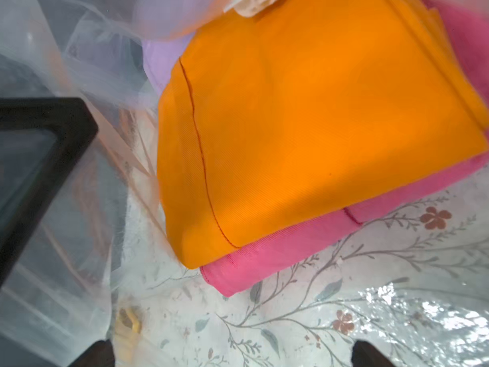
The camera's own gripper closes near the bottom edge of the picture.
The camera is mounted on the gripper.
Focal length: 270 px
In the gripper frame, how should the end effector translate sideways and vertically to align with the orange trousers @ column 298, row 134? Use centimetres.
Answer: 3.5 cm right / 5.2 cm up
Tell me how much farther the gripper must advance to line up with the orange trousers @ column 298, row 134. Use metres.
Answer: 0.094 m
